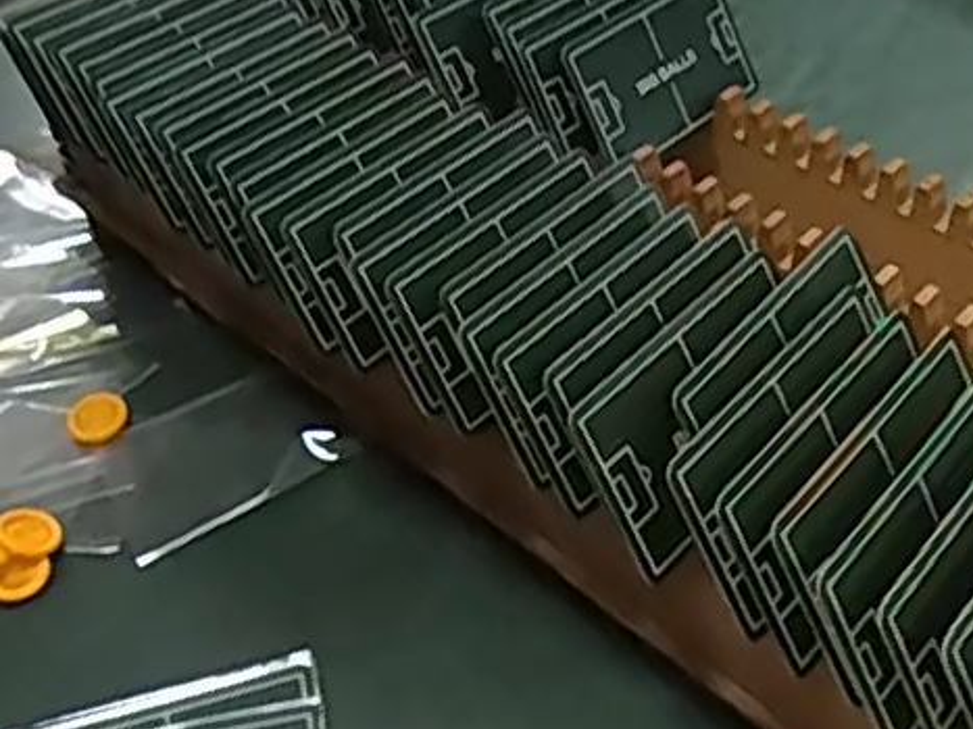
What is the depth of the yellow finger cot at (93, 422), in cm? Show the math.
Opposite edges: (65, 417), (129, 417)
True span ≈ 2.3 cm
Span in pixels = 129 − 65 = 64 px
Focal length ≈ 1210 px
Depth = focal length × true span ÷ span in pixels = 1210 × 2.3 ÷ 64 = 43.5 cm
